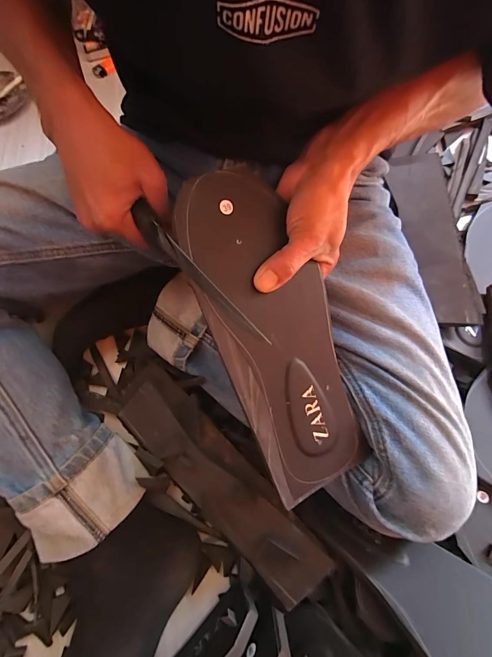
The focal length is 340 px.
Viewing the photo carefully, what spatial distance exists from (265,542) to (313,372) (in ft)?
0.572

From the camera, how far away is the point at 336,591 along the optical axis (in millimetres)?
321

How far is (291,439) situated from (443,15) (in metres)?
0.291

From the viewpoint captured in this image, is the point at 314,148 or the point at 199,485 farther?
the point at 199,485

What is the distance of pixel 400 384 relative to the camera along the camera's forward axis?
0.287 m

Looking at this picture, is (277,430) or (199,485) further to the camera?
(199,485)

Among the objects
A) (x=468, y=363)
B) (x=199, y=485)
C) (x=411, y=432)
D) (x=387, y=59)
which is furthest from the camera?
(x=468, y=363)

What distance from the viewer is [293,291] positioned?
280 mm

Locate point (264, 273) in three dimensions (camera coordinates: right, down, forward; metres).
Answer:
(0.014, -0.042, 0.261)

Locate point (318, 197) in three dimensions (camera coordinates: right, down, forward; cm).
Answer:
(5.5, -9.9, 25.8)

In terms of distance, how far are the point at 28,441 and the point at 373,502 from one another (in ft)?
1.020

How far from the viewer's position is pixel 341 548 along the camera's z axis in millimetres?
315

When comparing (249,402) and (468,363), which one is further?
(468,363)

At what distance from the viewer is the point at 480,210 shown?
1.590ft

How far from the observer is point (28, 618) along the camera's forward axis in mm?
353

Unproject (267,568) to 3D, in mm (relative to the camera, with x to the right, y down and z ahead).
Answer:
(20, 225, 318)

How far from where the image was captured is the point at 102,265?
1.210ft

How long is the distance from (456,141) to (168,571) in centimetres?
71.4

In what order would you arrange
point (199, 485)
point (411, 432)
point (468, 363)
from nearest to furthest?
point (411, 432) < point (199, 485) < point (468, 363)

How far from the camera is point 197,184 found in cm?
24.7

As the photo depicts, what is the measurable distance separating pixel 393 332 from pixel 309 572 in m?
0.228

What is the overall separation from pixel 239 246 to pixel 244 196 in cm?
3.9

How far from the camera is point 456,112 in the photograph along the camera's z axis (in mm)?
295
